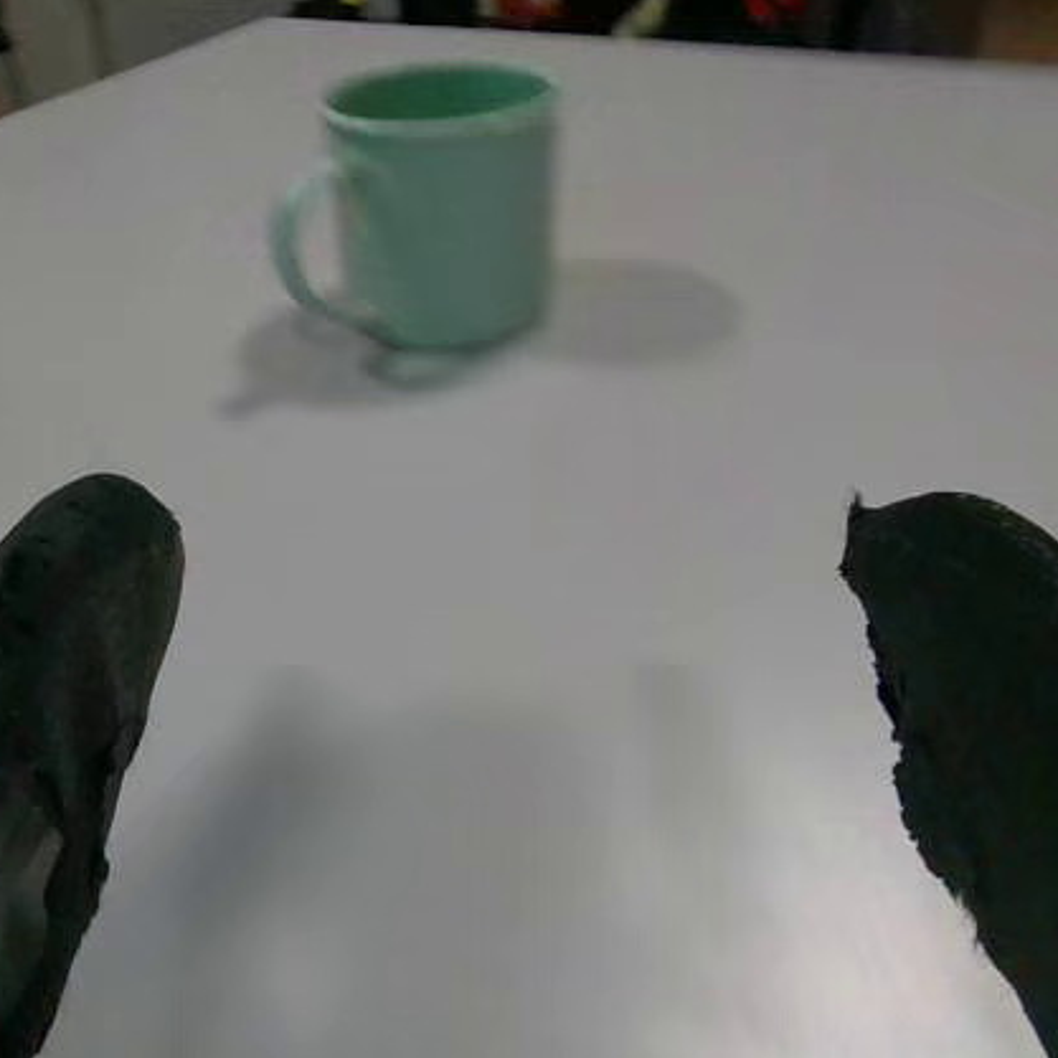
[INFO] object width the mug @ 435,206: 89 millimetres
